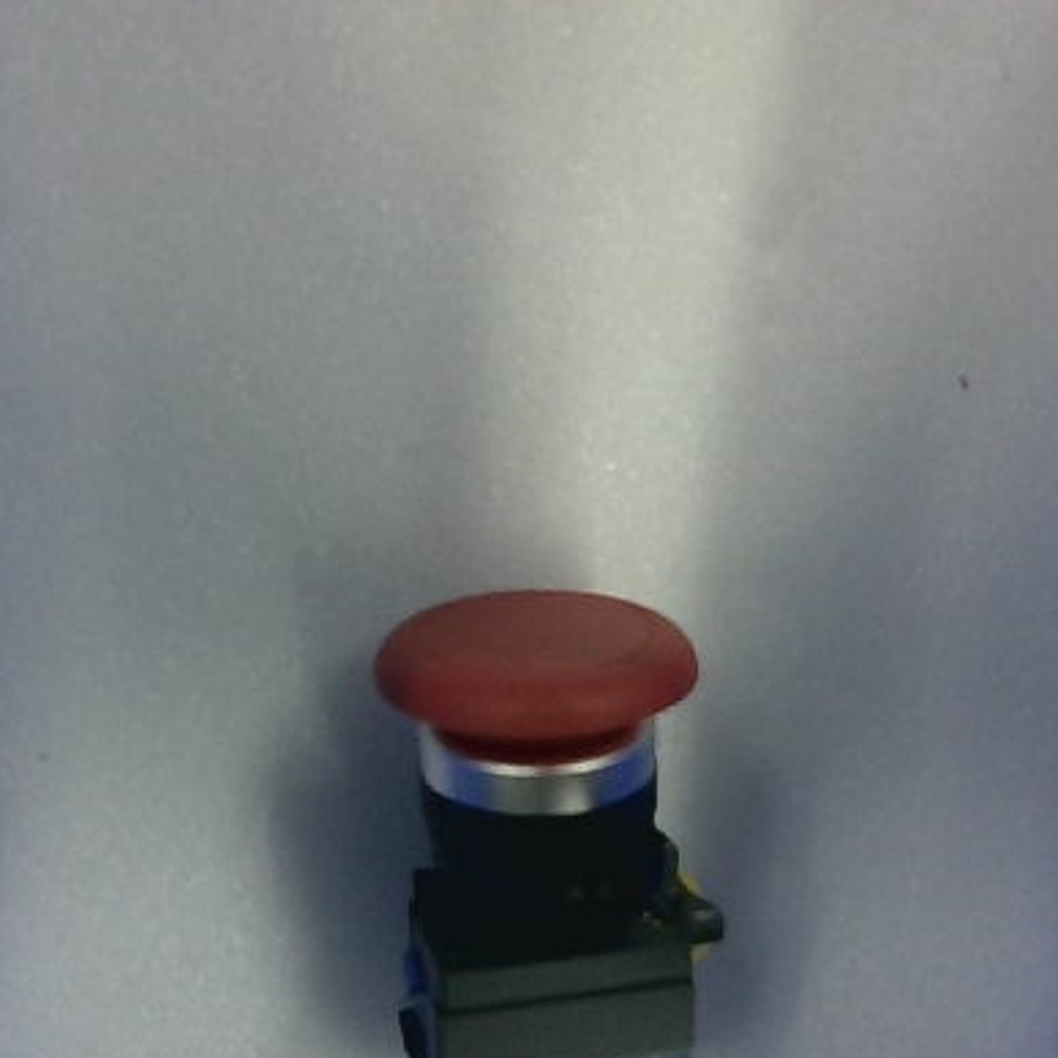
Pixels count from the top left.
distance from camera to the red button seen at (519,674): 0.146 m.
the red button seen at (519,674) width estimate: 0.038 m.
